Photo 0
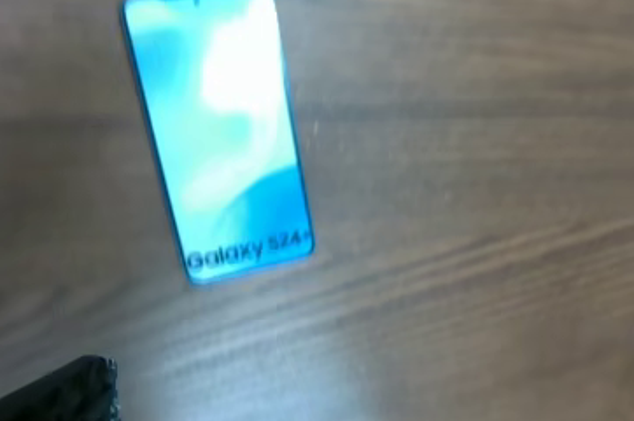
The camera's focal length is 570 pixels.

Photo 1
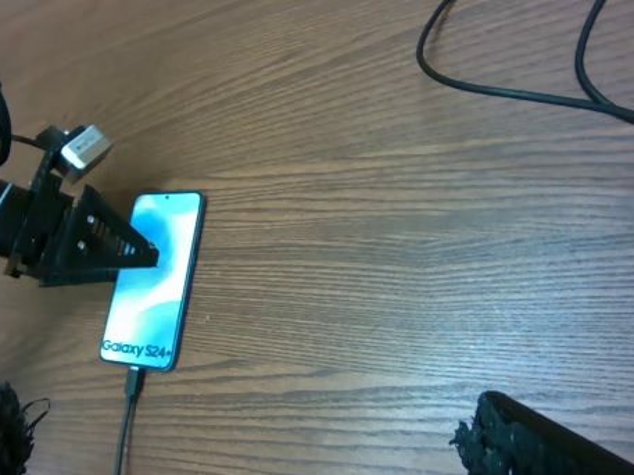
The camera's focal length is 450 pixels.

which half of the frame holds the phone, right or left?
left
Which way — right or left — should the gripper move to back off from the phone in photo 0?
right
